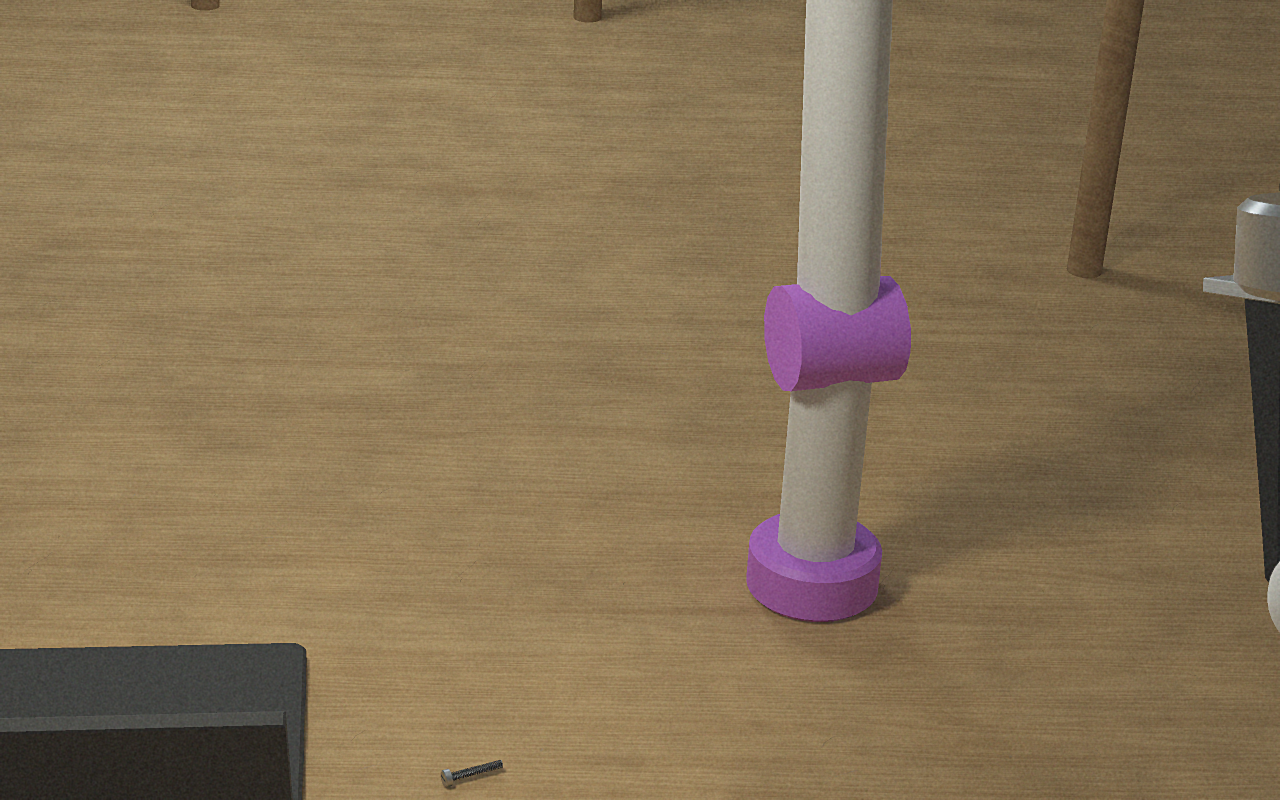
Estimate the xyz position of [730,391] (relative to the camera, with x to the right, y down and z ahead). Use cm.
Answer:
(6.5, -0.6, 168.5)

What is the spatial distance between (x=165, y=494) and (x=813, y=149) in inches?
19.56

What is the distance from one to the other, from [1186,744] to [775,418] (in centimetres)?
42.2

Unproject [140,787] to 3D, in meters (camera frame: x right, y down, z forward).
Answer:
(-0.226, 0.175, 1.064)

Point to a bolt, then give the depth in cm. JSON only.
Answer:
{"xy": [468, 772], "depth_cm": 127.8}

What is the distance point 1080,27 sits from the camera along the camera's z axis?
2.40 meters

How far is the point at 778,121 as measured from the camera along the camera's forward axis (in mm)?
2140

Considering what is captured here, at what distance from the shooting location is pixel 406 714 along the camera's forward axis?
1.33m

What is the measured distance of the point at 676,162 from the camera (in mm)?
2046

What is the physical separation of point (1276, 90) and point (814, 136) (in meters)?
1.09

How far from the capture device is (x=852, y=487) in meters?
1.41

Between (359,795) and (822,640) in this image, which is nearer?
(359,795)

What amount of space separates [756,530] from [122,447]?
17.25 inches

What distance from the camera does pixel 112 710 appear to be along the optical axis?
4.271 feet

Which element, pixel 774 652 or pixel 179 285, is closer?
pixel 774 652

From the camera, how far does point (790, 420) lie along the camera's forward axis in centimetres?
140.0

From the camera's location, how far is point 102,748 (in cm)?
102.7
